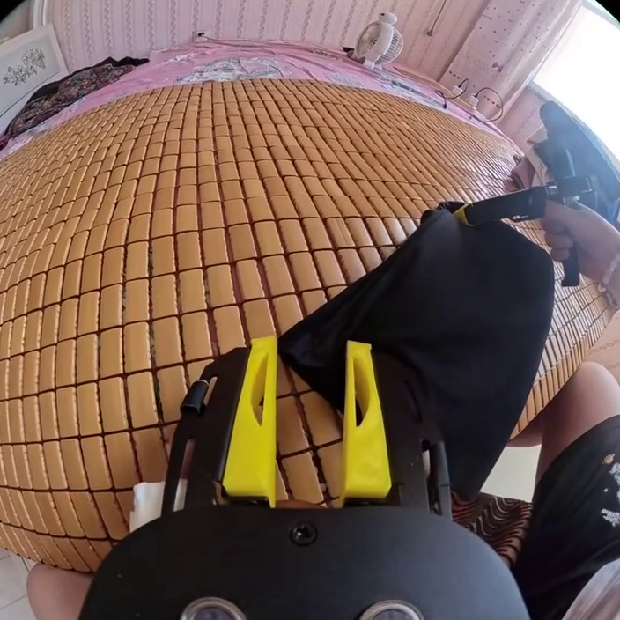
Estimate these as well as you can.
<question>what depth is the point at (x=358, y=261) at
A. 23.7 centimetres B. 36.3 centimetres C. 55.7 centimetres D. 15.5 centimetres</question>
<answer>A.</answer>
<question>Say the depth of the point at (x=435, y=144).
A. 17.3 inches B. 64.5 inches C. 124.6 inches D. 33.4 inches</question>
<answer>A.</answer>
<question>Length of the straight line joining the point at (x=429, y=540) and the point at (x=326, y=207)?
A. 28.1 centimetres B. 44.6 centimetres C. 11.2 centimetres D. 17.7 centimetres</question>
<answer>A.</answer>
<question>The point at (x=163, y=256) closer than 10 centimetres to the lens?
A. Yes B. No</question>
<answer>B.</answer>
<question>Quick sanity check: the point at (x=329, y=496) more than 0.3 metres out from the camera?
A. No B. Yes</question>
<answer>A.</answer>
